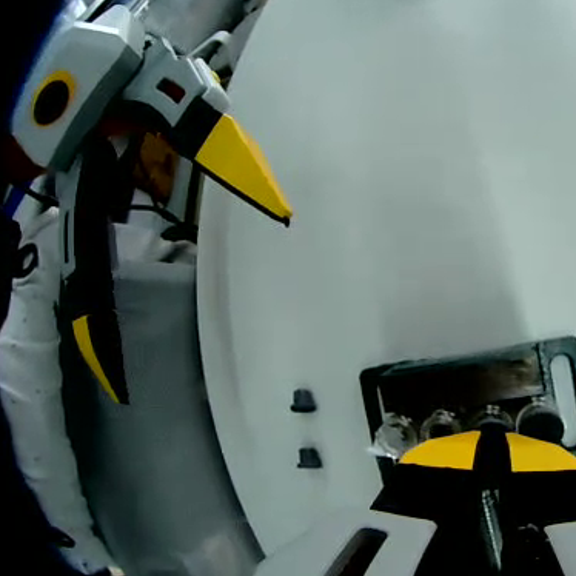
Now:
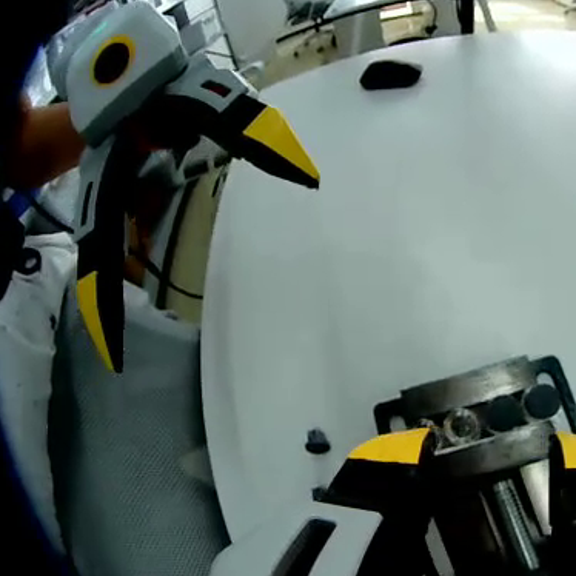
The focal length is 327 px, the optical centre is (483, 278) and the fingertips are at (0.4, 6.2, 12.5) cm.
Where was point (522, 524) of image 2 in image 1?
[495, 526]
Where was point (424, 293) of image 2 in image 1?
[436, 242]
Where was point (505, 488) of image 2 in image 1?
[489, 494]
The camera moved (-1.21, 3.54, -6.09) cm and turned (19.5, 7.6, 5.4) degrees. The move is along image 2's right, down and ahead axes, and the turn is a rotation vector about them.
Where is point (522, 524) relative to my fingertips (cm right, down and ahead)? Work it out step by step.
In image 1: (495, 526)
Lens distortion: too large to triangulate
Depth by eye: about 14.9 cm
Right of the camera: about 2.3 cm
Down from the camera: about 14.2 cm
Offset = (right, down, depth) - fingertips = (2.3, 14.2, 14.9) - (0.4, 6.2, 12.5) = (1.9, 8.0, 2.4) cm
Would closing now pinch that exact spot? no
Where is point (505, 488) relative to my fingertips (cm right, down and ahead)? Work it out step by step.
In image 1: (489, 494)
Lens distortion: noticeable, but triangulation still works here
With the camera's turn undone = (489, 494) rotated by (-19.5, -7.6, -5.4) degrees = (474, 712)
Shift in y = 712 - 488 = 224 px
Pixels from centre = 712 - 278 = 434 px
Depth = (focal length * move down - pixels from centre * move ahead) / shift = (327 * 3.54 - 434 * (-6.09)) / 224 = (1157.58 - (-2643.06)) / 224 = 3800.64 / 224 = 17.0 cm
Right of the camera: about 1.4 cm
Down from the camera: about 12.8 cm
Offset = (right, down, depth) - fingertips = (1.4, 12.8, 17.0) - (0.4, 6.2, 12.5) = (1.0, 6.6, 4.5) cm
Would closing now pinch that exact spot? no
